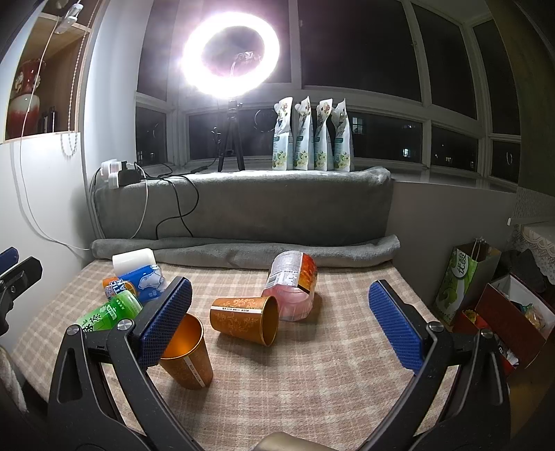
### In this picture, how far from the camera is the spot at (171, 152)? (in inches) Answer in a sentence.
In this image, the depth of the spot at (171, 152) is roughly 43.8 in.

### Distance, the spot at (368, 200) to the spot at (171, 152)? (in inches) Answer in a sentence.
As the crow flies, the spot at (368, 200) to the spot at (171, 152) is 44.1 in.

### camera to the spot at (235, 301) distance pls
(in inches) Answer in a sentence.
The distance between the lens and the spot at (235, 301) is 10.9 in.

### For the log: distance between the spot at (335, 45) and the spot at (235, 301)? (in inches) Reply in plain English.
Straight-line distance, the spot at (335, 45) to the spot at (235, 301): 56.2 in.

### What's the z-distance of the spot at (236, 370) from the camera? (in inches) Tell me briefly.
The scene depth at the spot at (236, 370) is 8.6 in.

